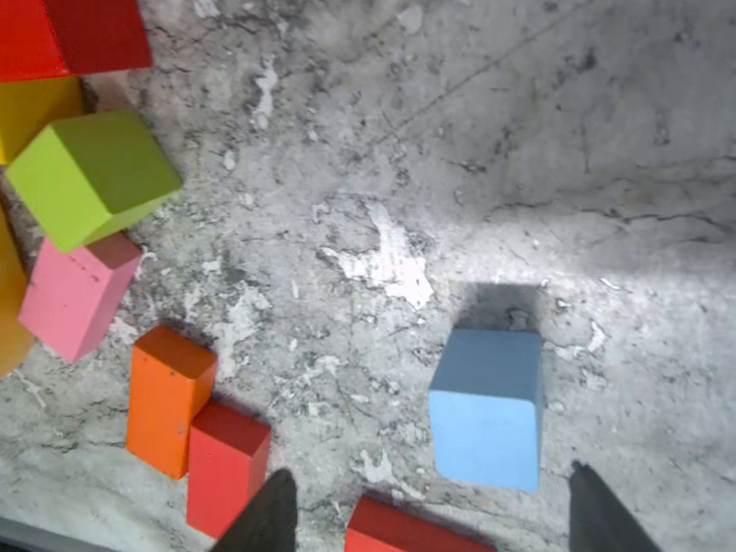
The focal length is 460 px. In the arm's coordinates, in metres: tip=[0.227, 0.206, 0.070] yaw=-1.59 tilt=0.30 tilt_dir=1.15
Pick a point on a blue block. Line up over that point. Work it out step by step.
Blue block: pixel (484, 397)
Where the gripper would land: (469, 395)
Error right in the image: about 0.004 m
Error up in the image: about 0.002 m
Image right, in the arm's axes = (cos(yaw), sin(yaw)) = (cos(-1.59), sin(-1.59)) = (-0.019, -1.000)
Image up, in the arm's axes = (-sin(yaw), cos(yaw)) = (1.000, -0.019)
Move = error right * image right + error up * image up = 0.004 * (-0.019, -1.000) + 0.002 * (1.000, -0.019) = (0.002, -0.004) m
Target = tip + move = (0.227, 0.206) + (0.002, -0.004) = (0.229, 0.202) m
Distance to move = sqrt(0.002^2 + (-0.004)^2) = 0.004 m
Lined up before the move (within 0.02 m)? 0.004 < 0.02, so yes
